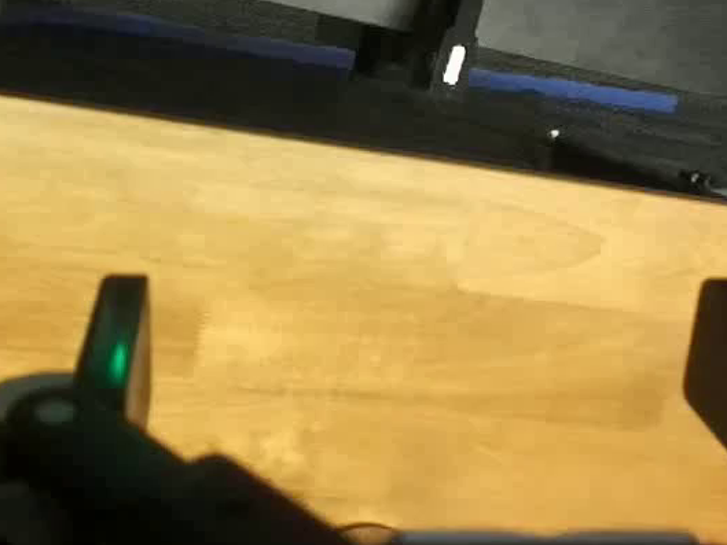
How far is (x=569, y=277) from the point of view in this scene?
24.07 inches

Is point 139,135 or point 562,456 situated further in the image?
point 562,456

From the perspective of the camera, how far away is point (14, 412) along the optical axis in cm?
11.2

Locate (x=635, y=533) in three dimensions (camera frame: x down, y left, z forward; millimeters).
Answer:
(161, -166, 668)

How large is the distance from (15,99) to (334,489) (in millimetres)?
292

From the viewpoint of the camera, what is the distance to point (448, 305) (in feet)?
1.954

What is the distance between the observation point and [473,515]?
2.106ft

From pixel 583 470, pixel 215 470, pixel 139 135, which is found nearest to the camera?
pixel 215 470

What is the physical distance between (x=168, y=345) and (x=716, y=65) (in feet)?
1.357

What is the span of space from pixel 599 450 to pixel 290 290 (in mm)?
225

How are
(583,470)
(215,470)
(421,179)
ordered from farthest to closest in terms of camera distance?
(583,470), (421,179), (215,470)

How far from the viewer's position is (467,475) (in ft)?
2.072

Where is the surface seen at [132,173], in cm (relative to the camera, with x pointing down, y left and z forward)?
(-5.2, 12.3, 52.3)

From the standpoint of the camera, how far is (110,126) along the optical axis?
0.513m

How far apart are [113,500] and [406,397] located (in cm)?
51.5

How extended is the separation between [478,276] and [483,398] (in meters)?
0.076

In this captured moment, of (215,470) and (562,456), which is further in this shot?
(562,456)

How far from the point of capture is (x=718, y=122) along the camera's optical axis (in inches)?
63.54

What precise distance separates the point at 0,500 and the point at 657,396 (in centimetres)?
58.6

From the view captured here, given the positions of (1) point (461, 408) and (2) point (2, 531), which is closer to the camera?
(2) point (2, 531)

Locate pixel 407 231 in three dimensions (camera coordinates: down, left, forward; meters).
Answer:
(-0.024, -0.024, 0.576)

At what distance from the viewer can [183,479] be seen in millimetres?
95

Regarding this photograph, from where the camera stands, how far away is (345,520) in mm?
620
